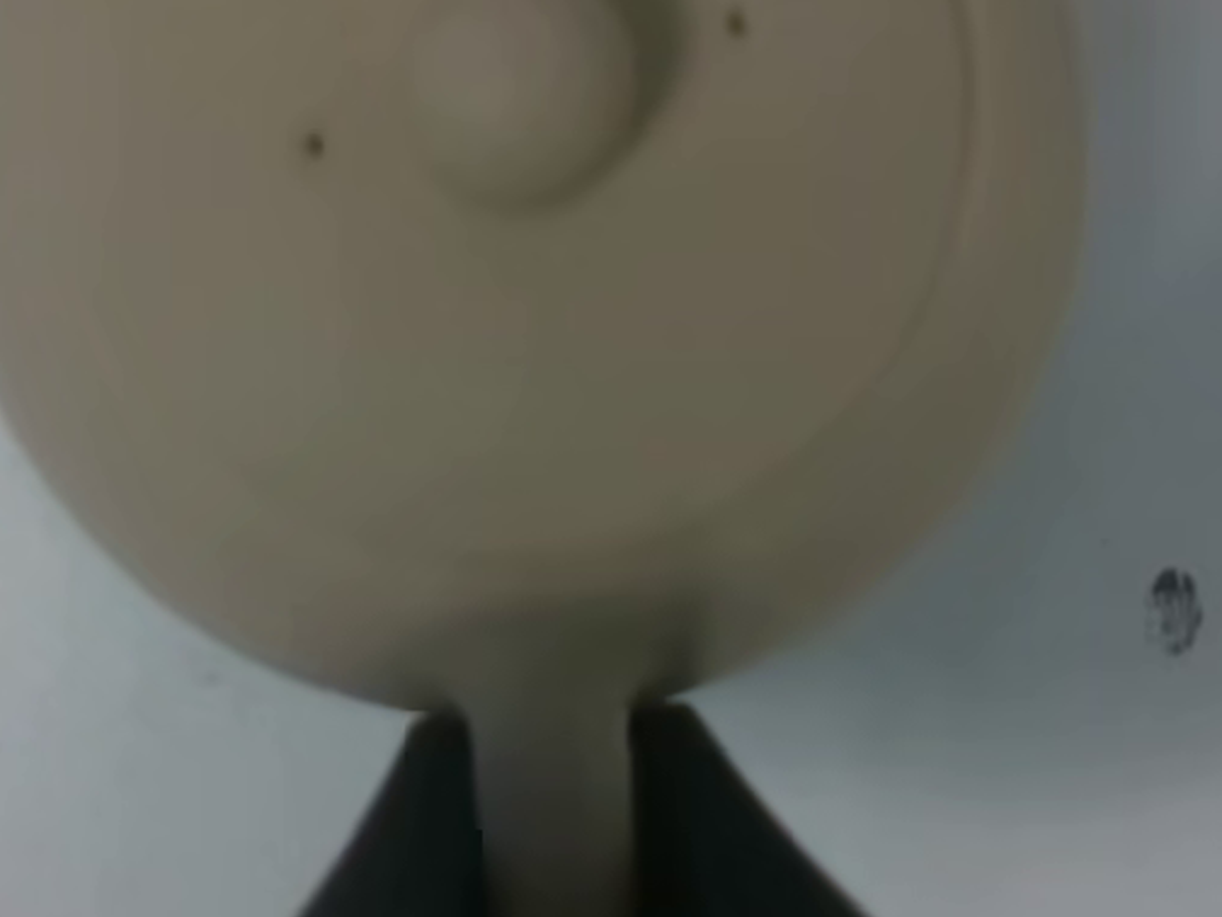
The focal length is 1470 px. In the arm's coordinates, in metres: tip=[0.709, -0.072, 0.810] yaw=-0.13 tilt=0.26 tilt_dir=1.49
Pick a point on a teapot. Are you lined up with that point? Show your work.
Teapot: pixel (507, 258)
Going straight down, the gripper lands at: (501, 620)
Gap right in the image ≈ 0.000 m
Gap up in the image ≈ 0.040 m
Image right, in the arm's axes = (cos(yaw), sin(yaw)) = (cos(-0.13), sin(-0.13)) = (0.992, -0.130)
Image up, in the arm's axes = (-sin(yaw), cos(yaw)) = (0.130, 0.992)
Move = gap right * image right + gap up * image up = 0.000 * (0.992, -0.130) + 0.040 * (0.130, 0.992) = (0.005, 0.040) m
New position = tip + move = (0.709, -0.072) + (0.005, 0.040) = (0.714, -0.032) m
Length of the move = sqrt(0.005^2 + 0.040^2) = 0.040 m
Lined up (within 0.02 m)? 0.040 >= 0.02, so no
